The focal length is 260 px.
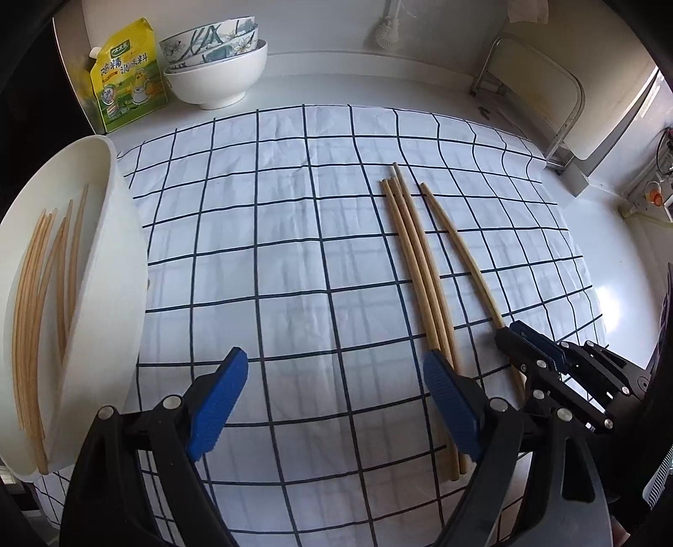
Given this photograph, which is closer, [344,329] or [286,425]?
[286,425]

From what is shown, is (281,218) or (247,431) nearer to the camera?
(247,431)

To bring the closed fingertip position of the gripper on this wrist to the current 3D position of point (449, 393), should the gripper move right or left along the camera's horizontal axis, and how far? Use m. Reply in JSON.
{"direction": "right", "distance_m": 0.044}

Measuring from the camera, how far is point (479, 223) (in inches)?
8.02

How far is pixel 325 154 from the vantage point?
21.7cm

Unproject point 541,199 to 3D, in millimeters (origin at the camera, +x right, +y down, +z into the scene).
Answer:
(259, -105, 236)

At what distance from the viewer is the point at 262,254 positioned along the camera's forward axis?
17.1 centimetres

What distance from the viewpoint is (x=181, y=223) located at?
17.7 centimetres

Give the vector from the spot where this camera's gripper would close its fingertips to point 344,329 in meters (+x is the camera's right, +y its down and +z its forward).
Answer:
(0.005, -0.006, 0.027)

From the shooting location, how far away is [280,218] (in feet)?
0.607

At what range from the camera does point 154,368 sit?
133 mm

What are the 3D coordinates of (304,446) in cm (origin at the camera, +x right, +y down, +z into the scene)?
(-1.8, 9.4, 12.6)

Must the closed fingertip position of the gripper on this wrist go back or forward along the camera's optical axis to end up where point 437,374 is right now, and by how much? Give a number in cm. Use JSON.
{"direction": "back", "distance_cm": 3.1}

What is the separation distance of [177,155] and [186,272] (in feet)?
0.455

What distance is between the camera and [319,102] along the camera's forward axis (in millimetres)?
269

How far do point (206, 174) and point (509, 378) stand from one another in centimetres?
30.2

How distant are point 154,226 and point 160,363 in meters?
0.115

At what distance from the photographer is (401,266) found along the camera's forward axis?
0.179 metres

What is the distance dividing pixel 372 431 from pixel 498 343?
10.9cm

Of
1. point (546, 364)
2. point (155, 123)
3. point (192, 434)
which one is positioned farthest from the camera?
point (155, 123)

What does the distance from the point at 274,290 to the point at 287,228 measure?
0.160 feet

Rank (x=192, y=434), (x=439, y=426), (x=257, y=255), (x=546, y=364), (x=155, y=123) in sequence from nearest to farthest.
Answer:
(x=192, y=434)
(x=546, y=364)
(x=439, y=426)
(x=257, y=255)
(x=155, y=123)

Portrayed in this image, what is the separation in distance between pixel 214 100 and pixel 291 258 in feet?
0.794

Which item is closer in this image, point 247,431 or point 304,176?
point 247,431

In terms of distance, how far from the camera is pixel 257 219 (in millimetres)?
183

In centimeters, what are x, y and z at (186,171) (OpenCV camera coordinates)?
(-14.2, -10.5, 19.8)

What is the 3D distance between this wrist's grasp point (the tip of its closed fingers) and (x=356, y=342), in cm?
2.8
